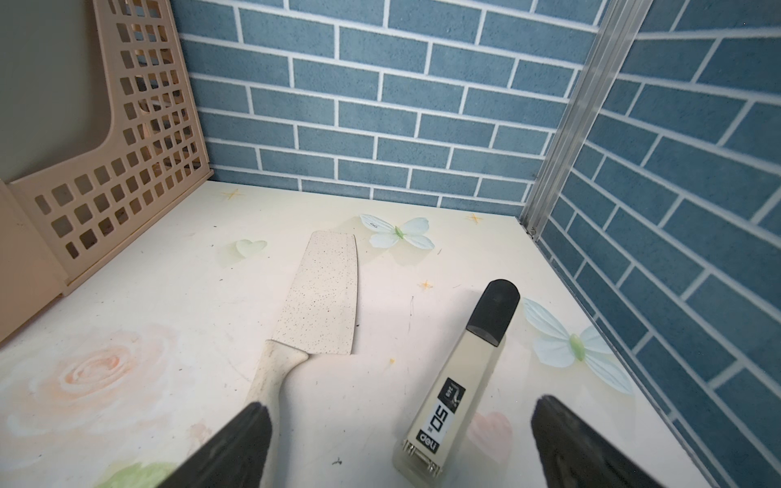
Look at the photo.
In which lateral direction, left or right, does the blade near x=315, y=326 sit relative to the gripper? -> left
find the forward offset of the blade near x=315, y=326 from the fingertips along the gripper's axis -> 132 mm
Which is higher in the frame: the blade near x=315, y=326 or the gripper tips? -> the blade near x=315, y=326
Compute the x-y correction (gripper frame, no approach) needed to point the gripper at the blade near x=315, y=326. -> left: 71 mm / down: 82 mm
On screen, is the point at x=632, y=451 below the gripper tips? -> yes
